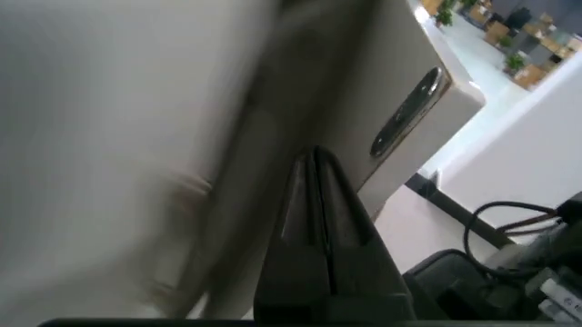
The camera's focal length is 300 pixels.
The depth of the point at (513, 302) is 254 mm.
